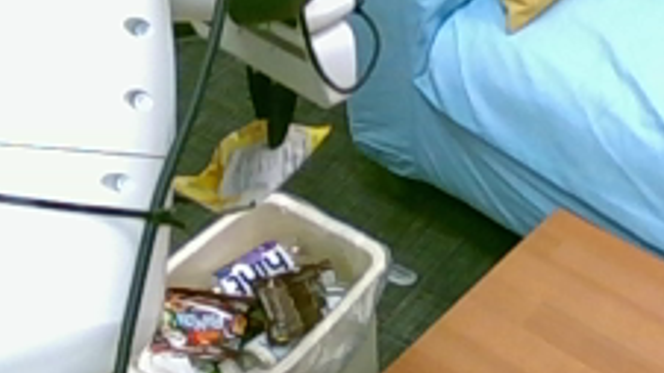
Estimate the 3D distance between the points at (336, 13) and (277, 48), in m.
0.080
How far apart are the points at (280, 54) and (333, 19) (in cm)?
7.7
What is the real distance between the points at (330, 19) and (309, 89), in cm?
7.7
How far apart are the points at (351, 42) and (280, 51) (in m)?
0.072
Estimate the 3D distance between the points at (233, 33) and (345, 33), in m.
0.134
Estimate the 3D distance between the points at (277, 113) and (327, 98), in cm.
10.4
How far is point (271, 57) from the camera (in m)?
1.089
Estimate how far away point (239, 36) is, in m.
1.110
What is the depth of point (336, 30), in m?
1.042
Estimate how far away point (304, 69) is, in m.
1.062
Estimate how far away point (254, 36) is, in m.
1.093
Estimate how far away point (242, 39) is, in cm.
110.9
